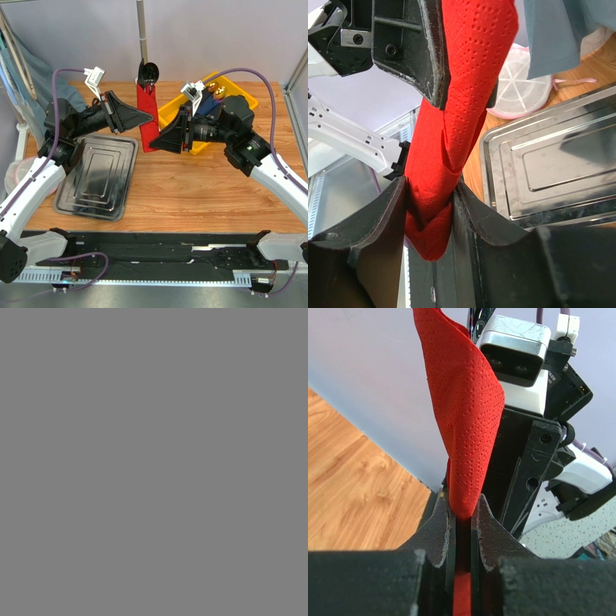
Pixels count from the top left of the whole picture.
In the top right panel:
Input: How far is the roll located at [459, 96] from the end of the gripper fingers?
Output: 67 mm.
